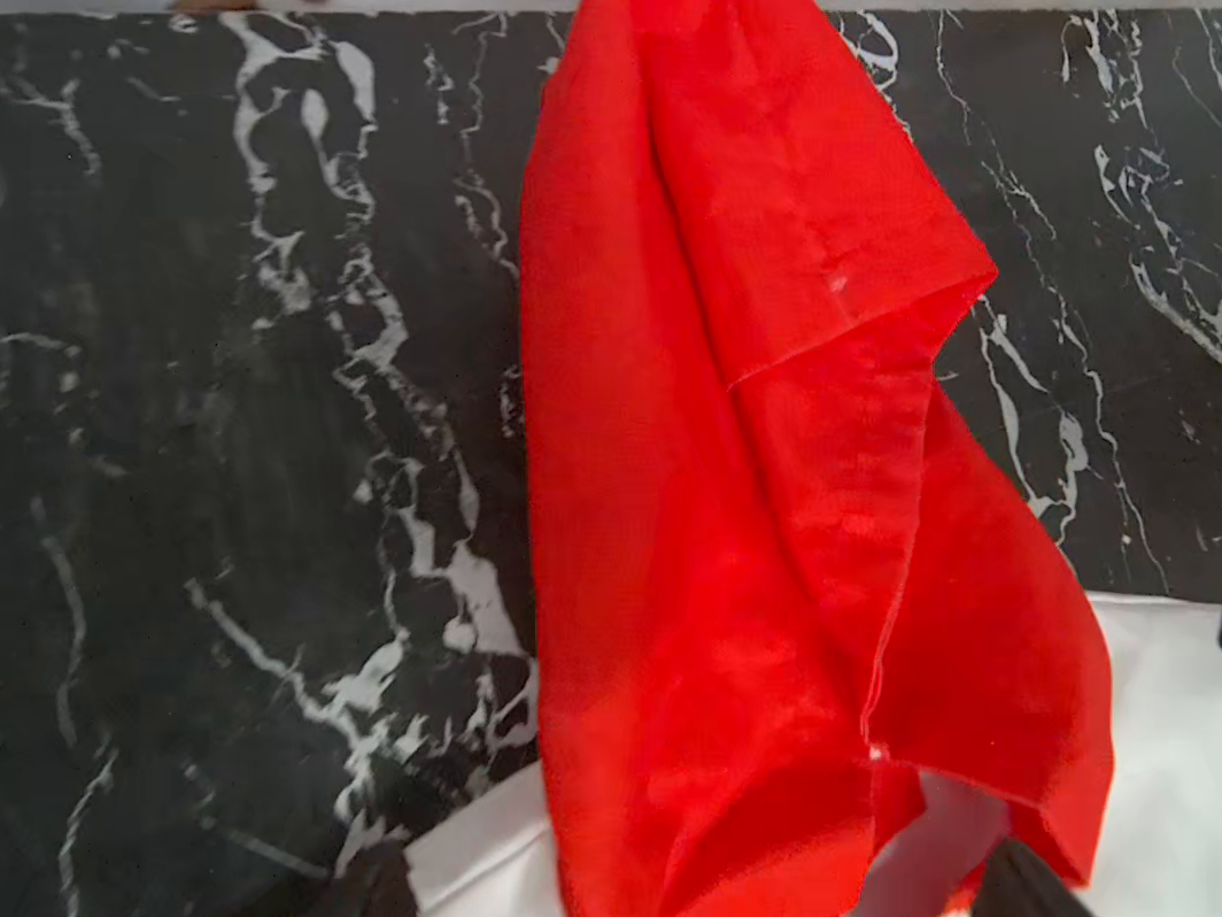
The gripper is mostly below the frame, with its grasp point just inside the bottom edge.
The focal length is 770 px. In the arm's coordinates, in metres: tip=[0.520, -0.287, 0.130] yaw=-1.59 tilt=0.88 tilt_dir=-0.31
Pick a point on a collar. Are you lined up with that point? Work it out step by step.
Collar: at (651, 815)
Spot straight below the gripper: (585, 832)
Gap right in the picture ≈ 0.016 m
Gap up in the picture ≈ 0.002 m
Picture right, in the arm's axes = (cos(yaw), sin(yaw)) = (cos(-1.59), sin(-1.59)) = (-0.019, -1.000)
Picture up, in the arm's axes = (-sin(yaw), cos(yaw)) = (1.000, -0.019)
Move = gap right × picture right + gap up × picture up = 0.016 × (-0.019, -1.000) + 0.002 × (1.000, -0.019) = (0.002, -0.016) m
Goal = tip + move = (0.520, -0.287) + (0.002, -0.016) = (0.522, -0.303) m
Distance to move = √(0.002² + (-0.016)²) = 0.016 m
Lined up (within 0.02 m)? 0.016 < 0.02, so yes
